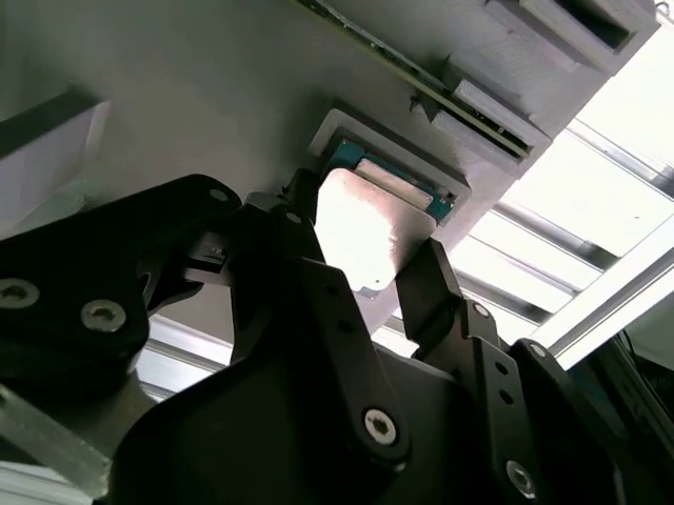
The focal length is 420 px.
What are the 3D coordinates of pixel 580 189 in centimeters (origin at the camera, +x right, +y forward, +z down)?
(9.8, 16.6, -2.4)

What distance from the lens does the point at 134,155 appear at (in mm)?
156

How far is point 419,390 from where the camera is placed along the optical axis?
0.276ft

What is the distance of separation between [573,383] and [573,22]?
0.301 feet

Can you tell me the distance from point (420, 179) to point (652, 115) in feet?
0.284

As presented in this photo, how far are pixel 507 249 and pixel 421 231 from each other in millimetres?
57

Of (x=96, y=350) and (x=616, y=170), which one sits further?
(x=616, y=170)

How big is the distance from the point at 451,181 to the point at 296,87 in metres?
0.062

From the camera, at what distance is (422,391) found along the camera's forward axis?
0.277 ft

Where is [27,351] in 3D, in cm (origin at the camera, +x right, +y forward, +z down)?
(-4.3, 5.7, 1.4)

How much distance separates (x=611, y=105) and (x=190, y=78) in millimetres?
147

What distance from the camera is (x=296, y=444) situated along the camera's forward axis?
0.065 meters

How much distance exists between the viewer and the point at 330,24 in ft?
0.360

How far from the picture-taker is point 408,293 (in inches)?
5.96

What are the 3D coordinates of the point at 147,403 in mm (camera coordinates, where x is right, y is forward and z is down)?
(-31, 68, 25)

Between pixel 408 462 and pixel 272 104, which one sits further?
pixel 272 104

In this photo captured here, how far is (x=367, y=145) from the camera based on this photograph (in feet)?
0.461

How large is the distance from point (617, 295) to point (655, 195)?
0.054m

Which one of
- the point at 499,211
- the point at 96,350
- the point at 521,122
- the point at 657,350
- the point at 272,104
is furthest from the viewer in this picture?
the point at 657,350

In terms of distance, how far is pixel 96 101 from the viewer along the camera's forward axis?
0.143m

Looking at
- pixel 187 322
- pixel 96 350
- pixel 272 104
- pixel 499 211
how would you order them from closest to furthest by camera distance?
1. pixel 96 350
2. pixel 272 104
3. pixel 499 211
4. pixel 187 322

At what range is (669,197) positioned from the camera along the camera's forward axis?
16.6 cm

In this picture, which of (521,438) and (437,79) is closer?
(521,438)
